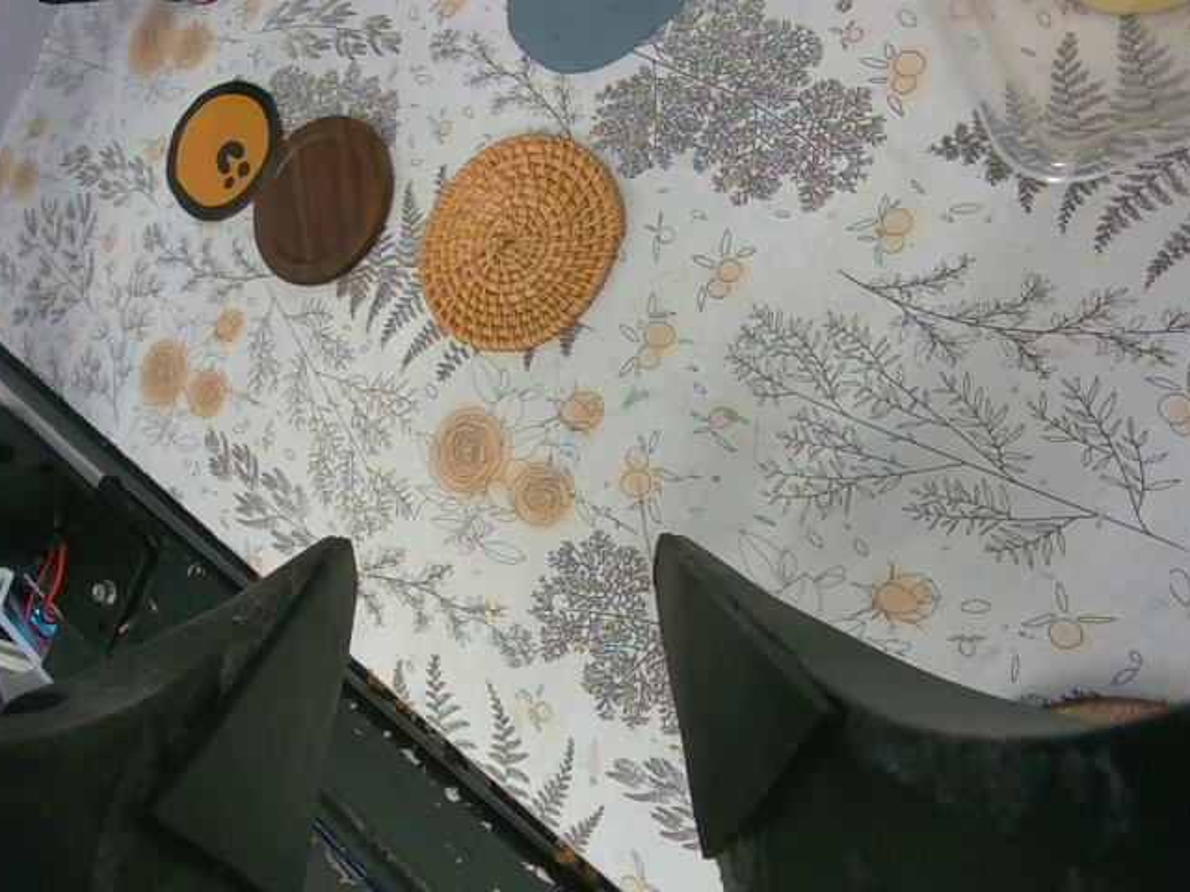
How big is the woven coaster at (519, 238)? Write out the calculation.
True size ≈ 9.8 cm
Opposite edges: (457, 336), (583, 148)
Apparent size = √((583 − 457)² + (336 − 148)²) = 226 px
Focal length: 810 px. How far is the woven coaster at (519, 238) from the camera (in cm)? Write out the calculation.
Depth = focal length × true size ÷ apparent size = 810 × 9.8 ÷ 226 = 35.1 cm
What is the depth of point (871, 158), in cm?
29.5
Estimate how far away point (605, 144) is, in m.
0.35
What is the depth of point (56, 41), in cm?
55.8
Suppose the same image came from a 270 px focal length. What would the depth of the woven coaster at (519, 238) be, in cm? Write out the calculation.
Depth = focal length × true size ÷ apparent size = 270 × 9.8 ÷ 226 = 11.7 cm
